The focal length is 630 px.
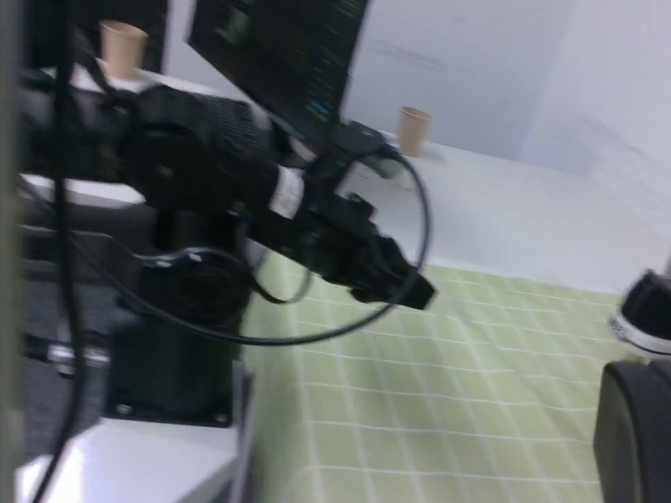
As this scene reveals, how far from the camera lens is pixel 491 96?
1.856m

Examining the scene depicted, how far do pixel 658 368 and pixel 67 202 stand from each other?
1.146 ft

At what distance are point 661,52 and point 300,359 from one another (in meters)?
1.295

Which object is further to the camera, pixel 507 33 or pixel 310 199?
pixel 507 33

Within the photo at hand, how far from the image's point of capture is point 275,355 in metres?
0.599

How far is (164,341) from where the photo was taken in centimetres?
44.6

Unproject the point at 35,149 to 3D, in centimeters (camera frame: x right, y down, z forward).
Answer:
(-16.9, -5.8, 38.0)

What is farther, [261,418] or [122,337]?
[261,418]

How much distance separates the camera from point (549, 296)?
0.844 metres

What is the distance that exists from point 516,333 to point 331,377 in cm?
26.3

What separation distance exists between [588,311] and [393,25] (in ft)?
3.810

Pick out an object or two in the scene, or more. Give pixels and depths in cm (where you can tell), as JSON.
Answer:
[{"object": "cloth", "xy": [462, 391], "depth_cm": 61.0}, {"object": "monitor", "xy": [280, 49]}]

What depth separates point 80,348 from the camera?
0.421 m

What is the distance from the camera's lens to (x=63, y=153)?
0.372m

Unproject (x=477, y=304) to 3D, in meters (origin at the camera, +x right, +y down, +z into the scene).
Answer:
(0.177, 0.066, 0.778)

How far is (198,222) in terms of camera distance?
0.425 metres

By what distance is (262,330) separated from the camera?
24.51 inches

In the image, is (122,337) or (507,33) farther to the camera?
(507,33)
